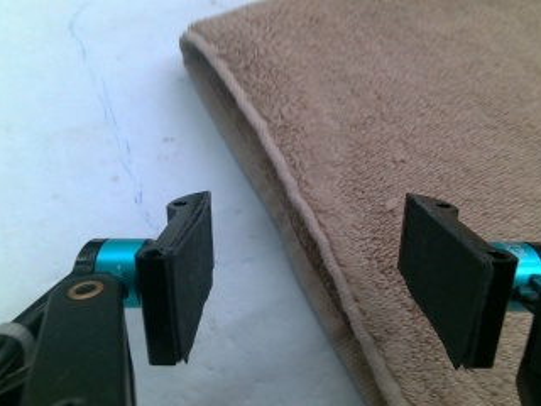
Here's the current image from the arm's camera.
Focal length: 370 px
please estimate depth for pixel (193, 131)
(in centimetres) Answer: Estimated at 15.5 centimetres.
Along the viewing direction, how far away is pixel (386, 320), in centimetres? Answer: Maybe 11.7 centimetres.
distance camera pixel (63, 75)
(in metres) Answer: Approximately 0.167 metres.
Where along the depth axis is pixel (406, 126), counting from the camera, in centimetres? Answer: Close to 15.7 centimetres.
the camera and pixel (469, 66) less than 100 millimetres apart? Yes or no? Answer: no
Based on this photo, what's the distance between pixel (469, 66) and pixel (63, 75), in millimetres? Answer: Roughly 194 millimetres.
